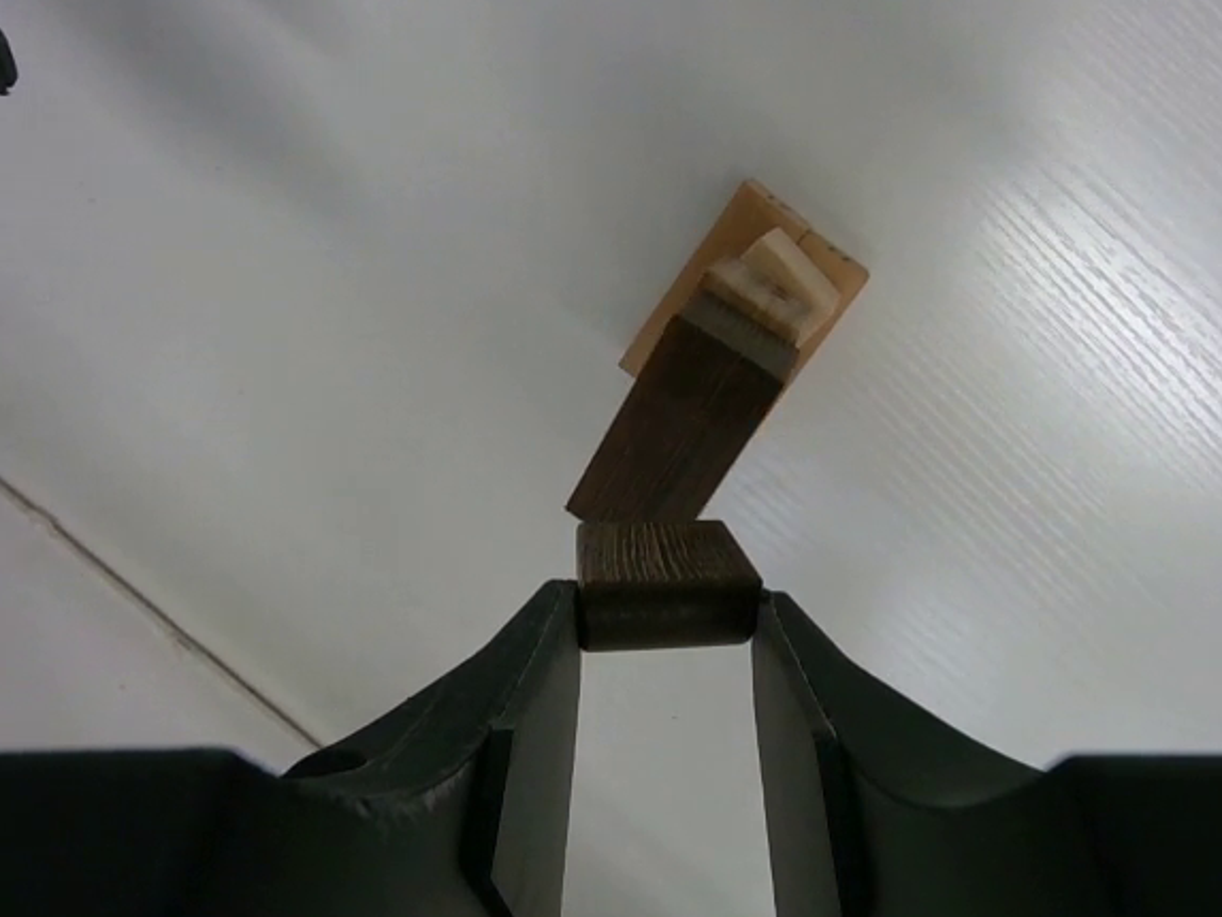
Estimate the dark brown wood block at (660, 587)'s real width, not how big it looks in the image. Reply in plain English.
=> The width of the dark brown wood block at (660, 587) is 2.9 cm.
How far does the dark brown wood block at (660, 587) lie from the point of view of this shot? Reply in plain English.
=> In camera coordinates, the dark brown wood block at (660, 587) has a depth of 13.5 cm.
